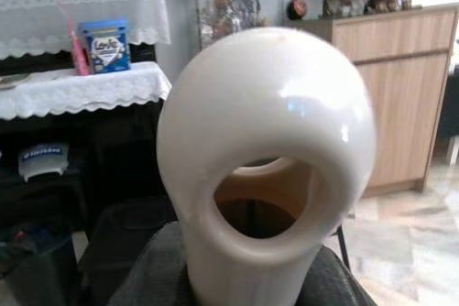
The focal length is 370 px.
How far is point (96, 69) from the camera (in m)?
1.27
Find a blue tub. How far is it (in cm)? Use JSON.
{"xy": [104, 47], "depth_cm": 123.8}
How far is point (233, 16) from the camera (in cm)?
158.6
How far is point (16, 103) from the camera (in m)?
1.20
